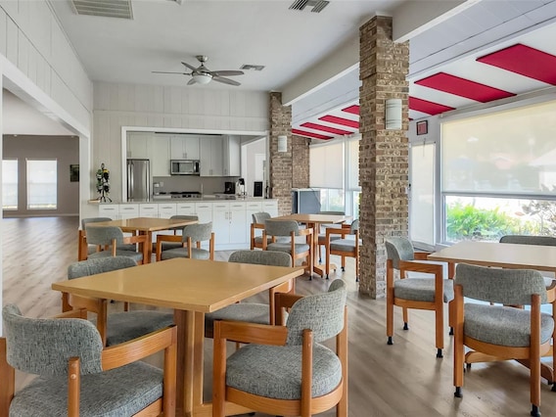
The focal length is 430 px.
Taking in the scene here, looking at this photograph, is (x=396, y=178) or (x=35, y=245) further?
(x=35, y=245)

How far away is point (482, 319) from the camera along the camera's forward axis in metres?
2.67

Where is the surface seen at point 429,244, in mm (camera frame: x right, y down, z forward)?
(3158, 746, 8823)

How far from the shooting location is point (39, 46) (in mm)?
4538

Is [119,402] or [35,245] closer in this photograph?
[119,402]

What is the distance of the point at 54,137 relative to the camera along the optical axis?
17593 mm

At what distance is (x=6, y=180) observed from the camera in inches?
674

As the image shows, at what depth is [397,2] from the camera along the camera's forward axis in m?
4.74

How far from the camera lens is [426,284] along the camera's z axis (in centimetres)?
355

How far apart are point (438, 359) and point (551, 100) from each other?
183 inches

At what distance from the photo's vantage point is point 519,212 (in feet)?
22.3

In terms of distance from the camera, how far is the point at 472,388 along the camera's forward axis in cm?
282

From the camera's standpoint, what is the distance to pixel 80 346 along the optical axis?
154 cm

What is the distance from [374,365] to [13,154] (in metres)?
18.2

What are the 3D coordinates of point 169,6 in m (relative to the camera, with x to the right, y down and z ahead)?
(-1.27, -2.37, 5.05)

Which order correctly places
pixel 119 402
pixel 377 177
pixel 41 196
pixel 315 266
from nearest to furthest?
pixel 119 402 → pixel 377 177 → pixel 315 266 → pixel 41 196

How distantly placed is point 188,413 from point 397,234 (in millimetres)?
3609

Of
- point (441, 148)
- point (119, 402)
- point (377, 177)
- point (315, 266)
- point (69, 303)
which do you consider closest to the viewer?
point (119, 402)

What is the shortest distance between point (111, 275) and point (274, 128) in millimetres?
7305

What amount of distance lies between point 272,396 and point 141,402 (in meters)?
0.53

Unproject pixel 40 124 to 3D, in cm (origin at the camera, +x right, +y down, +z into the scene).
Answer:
(-718, -253, 1316)

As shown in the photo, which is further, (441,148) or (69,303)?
(441,148)

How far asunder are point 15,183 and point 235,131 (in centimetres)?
1237
